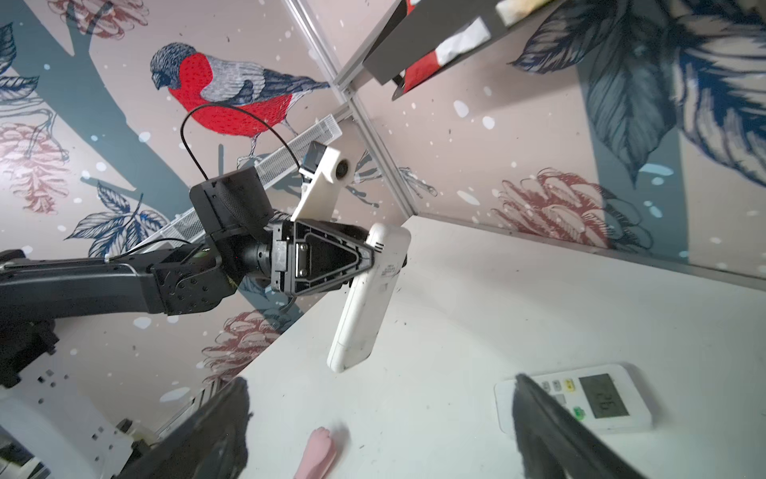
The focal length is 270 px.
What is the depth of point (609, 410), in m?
0.25
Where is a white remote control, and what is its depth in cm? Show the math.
Pixel: (371, 291)
Endpoints: (344, 370), (393, 226)
Apparent size = √((393 − 344)² + (370 − 226)²) = 152 px
Physical size ≈ 13.0 cm
Distance from the camera = focal length × physical size / apparent size = 270 × 13.0 / 152 = 23.1 cm
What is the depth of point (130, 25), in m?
0.57
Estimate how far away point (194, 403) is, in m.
0.71
